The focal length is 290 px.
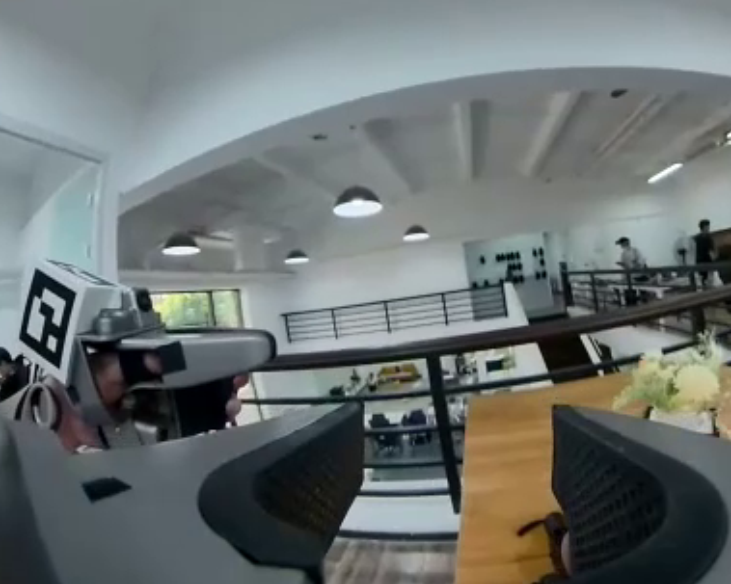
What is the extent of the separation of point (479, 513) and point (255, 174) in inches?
218.44

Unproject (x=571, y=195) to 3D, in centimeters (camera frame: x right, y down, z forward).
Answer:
(517.8, -248.4, 593.4)

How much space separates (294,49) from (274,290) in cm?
754.0

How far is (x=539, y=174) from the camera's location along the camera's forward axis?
5864 millimetres

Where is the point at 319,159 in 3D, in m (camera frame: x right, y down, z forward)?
(-0.876, -2.225, 4.856)

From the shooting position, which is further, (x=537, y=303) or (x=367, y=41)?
(x=537, y=303)

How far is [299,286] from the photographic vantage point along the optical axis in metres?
8.490

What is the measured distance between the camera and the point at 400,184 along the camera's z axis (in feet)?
19.953

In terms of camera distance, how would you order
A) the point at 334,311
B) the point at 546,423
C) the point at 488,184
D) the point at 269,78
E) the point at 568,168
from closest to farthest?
the point at 546,423, the point at 269,78, the point at 568,168, the point at 488,184, the point at 334,311

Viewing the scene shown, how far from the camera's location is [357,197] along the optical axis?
312.4cm

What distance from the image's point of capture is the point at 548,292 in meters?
6.827

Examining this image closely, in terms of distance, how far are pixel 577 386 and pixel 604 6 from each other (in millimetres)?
2019

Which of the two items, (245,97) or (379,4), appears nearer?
(379,4)

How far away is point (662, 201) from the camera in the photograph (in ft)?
15.525

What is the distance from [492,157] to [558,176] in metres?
2.277

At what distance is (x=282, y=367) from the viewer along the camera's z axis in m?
1.466

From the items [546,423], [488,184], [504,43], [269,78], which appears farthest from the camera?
[488,184]

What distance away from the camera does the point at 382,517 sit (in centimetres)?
148.0

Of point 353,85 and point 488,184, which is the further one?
point 488,184

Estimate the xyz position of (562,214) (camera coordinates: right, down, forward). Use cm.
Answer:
(492.8, -196.1, 610.3)

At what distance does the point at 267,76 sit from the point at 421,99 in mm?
961

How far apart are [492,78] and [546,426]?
149.9 cm

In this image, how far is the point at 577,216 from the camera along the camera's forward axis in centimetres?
594.7
